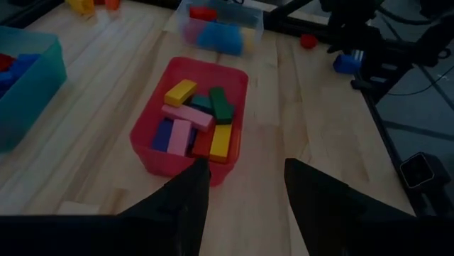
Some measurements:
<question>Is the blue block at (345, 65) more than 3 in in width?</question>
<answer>no</answer>
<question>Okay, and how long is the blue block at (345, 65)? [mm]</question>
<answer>64 mm</answer>
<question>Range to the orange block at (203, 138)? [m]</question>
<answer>0.337 m</answer>
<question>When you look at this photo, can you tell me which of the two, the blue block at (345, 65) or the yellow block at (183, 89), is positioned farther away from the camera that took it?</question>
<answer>the blue block</answer>
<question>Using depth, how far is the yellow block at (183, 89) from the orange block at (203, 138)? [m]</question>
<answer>0.085 m</answer>
